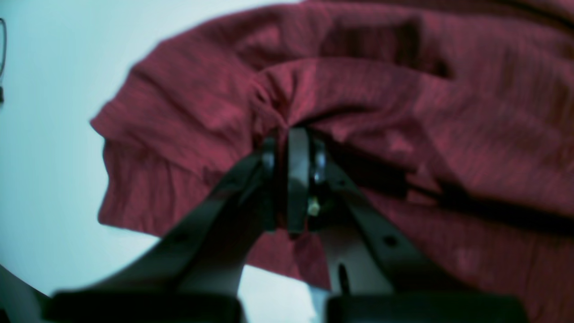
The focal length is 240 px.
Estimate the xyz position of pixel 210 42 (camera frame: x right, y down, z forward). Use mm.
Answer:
(-43, -65, 129)

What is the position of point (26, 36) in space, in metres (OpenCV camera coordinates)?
(-0.279, -0.135, 0.249)

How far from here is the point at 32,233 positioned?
0.300 m

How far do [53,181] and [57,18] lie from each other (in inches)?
6.56

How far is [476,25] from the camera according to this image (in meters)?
0.102

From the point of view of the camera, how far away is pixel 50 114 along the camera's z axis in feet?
0.820

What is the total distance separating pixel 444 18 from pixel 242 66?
0.318 feet

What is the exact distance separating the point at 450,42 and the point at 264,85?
3.34 inches

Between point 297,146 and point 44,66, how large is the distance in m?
0.306

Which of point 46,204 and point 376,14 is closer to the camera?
point 376,14

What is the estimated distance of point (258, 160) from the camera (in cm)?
10.0

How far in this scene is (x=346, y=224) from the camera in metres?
0.076

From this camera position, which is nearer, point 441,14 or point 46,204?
point 441,14

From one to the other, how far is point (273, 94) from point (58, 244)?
0.326 meters

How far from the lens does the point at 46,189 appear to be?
0.891 ft

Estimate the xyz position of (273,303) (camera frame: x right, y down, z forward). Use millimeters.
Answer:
(-13, 99, 173)

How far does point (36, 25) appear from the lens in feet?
0.783

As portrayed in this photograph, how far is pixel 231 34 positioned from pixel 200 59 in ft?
0.074

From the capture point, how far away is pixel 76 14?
0.213m

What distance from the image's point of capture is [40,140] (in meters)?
0.265

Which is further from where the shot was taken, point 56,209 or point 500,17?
point 56,209
